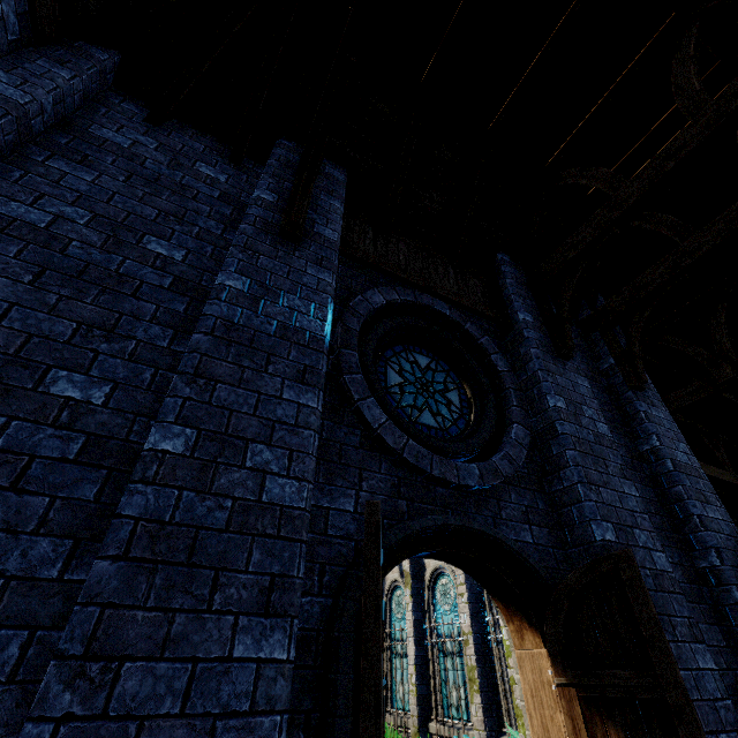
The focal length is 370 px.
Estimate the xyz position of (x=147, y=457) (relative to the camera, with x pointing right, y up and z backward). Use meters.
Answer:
(-1.25, -0.50, -2.08)

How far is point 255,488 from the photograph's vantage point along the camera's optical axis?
7.36 ft

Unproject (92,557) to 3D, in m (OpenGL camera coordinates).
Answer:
(-1.46, -0.99, -1.94)

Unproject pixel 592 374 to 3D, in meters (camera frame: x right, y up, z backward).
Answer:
(3.63, -0.08, -6.00)

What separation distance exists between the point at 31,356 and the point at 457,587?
12657 millimetres

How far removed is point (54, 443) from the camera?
7.04 ft

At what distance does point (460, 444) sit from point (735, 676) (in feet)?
11.5

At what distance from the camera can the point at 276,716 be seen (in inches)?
67.3

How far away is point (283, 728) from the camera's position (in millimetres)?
1714

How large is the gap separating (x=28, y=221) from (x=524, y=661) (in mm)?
5420

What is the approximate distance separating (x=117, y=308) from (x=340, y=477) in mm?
2159

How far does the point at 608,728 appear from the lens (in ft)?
8.48

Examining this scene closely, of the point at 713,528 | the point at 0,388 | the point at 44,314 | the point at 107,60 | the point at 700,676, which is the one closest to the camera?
the point at 0,388

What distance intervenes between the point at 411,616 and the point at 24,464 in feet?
45.3

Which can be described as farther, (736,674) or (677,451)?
(677,451)

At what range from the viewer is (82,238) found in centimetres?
300

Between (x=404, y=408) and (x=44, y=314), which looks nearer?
(x=44, y=314)

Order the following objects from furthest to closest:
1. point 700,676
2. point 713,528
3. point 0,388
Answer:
point 713,528, point 700,676, point 0,388

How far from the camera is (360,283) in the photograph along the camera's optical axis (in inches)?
182

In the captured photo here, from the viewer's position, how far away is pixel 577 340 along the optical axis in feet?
21.2

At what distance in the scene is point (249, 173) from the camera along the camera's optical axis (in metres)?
4.66

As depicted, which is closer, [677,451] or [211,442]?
[211,442]

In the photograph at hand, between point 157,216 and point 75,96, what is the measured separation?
1670 millimetres
